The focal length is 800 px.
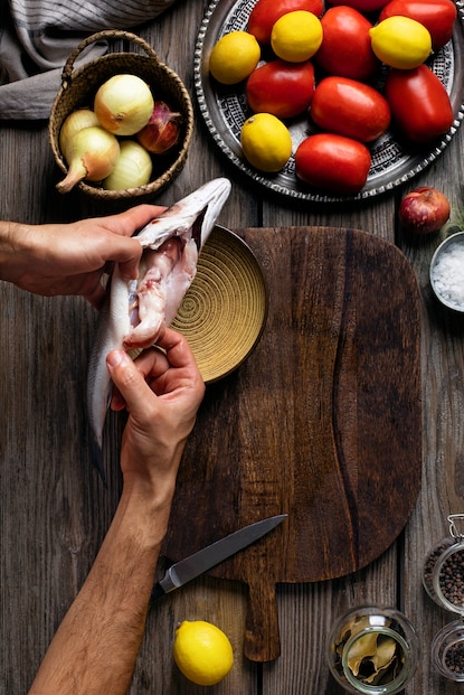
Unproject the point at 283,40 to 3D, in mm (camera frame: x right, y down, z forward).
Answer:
(79, -470, 1225)

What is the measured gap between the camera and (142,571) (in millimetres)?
1107

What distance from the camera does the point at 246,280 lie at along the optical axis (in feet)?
4.11

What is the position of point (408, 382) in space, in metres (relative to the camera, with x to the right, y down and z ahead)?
(0.28, 0.06, 1.28)

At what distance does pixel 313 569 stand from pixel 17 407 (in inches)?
21.8

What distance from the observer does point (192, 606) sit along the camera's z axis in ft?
4.26

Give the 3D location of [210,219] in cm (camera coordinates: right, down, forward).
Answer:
(-3, -18, 116)

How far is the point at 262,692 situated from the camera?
1302 mm

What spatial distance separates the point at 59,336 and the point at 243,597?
20.5 inches

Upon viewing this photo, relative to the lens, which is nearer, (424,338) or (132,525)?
(132,525)

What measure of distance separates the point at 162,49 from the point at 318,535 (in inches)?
33.1

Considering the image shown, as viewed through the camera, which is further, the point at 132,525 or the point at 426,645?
the point at 426,645

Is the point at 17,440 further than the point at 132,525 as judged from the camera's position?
Yes

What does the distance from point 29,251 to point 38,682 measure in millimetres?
577

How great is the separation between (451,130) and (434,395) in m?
0.43

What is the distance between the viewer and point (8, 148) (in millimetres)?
1337

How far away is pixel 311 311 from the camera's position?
128cm

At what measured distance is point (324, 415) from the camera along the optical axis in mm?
1287

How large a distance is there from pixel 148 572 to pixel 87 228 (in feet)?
1.59

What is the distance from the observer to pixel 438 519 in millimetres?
1315

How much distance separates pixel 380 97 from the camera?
1270 mm
